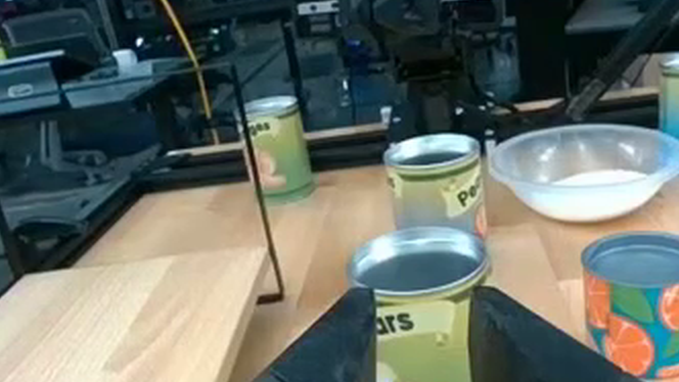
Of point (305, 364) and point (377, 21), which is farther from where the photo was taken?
point (377, 21)

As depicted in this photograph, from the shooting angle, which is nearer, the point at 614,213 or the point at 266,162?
the point at 614,213

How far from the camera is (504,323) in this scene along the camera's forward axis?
0.290ft

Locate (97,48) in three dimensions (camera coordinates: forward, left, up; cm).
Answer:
(240.4, 87.1, 51.4)

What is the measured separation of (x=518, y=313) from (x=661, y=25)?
27.20 inches

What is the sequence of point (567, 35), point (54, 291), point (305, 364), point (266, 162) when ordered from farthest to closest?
point (567, 35) → point (266, 162) → point (54, 291) → point (305, 364)

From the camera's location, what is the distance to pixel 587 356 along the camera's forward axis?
7.8cm

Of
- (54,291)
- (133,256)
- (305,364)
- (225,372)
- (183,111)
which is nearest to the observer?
(305,364)

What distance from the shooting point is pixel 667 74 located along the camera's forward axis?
1.854ft

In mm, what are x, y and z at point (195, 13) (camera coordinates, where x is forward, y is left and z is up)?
(3542, 765, 944)

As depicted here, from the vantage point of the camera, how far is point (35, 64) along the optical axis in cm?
204.7

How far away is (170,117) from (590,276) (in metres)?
2.12

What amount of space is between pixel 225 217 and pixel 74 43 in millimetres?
1836

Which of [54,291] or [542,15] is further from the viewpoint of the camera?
[542,15]

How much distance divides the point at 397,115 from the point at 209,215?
25.2 centimetres

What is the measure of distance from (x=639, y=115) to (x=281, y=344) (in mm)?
500

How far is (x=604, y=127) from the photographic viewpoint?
0.59m

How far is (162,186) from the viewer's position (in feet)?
2.65

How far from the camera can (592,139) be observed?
23.47 inches

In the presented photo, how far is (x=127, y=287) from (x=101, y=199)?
1.017 feet

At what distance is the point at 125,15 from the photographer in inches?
136.70

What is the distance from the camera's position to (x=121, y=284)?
469 millimetres

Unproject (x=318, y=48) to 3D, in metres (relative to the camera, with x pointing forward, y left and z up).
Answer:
(0.613, 0.020, 0.132)
